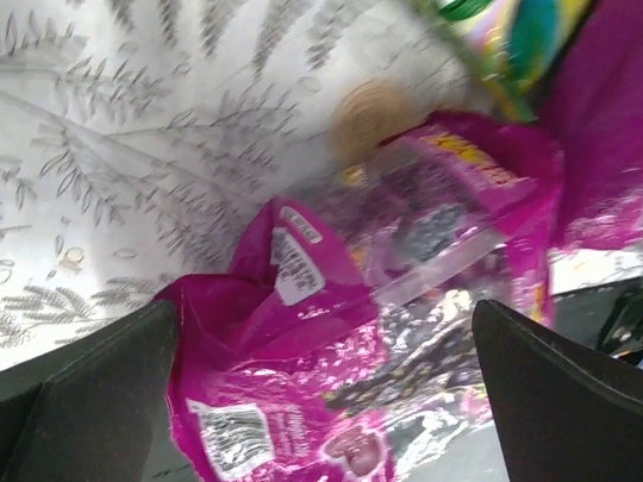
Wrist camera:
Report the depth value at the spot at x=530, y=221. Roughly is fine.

7 in

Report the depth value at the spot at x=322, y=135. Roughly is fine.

8 in

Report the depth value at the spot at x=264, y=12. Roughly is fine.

6 in

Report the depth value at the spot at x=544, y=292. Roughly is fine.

8 in

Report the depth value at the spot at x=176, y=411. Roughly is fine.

6 in

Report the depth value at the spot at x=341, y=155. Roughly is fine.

8 in

